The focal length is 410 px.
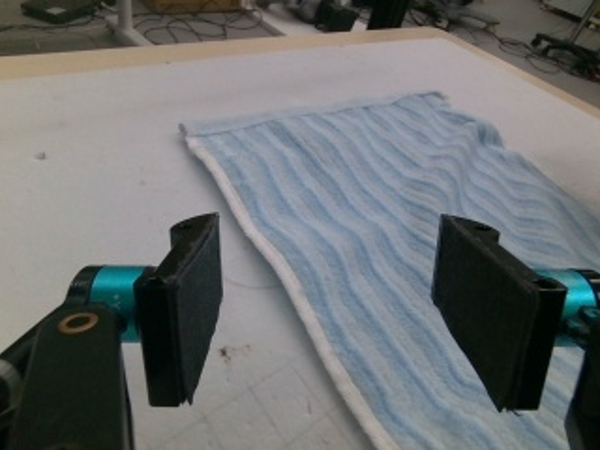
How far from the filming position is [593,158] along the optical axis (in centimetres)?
37.7

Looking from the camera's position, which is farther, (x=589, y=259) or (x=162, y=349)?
(x=589, y=259)

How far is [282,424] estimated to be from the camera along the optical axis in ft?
0.487

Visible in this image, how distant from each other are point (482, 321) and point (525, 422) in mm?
123

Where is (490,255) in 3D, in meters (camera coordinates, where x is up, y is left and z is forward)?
(-0.006, -0.037, 0.081)

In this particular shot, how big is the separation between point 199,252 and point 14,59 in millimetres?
313

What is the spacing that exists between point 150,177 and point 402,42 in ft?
1.301

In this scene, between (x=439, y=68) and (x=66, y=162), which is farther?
(x=439, y=68)

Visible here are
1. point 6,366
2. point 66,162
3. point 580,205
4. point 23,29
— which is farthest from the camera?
point 23,29

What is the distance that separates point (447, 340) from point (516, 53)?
11.081 feet

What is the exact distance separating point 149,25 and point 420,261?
7.068 feet

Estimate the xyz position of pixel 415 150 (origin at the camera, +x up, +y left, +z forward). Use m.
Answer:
(0.057, -0.088, 0.316)

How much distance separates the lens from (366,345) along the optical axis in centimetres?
18.1

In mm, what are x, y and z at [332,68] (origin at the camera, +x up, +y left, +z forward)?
(153, -32, 398)

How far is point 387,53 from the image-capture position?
1.508 feet

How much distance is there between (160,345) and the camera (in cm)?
7.0

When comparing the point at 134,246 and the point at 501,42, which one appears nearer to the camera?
the point at 134,246

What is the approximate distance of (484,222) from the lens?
26.7cm

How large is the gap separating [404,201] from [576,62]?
140.78 inches

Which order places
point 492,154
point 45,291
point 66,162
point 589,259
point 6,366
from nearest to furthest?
point 6,366 < point 45,291 < point 66,162 < point 589,259 < point 492,154

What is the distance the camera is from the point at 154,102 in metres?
0.287

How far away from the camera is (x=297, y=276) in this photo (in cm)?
20.0

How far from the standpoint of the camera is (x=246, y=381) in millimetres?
157
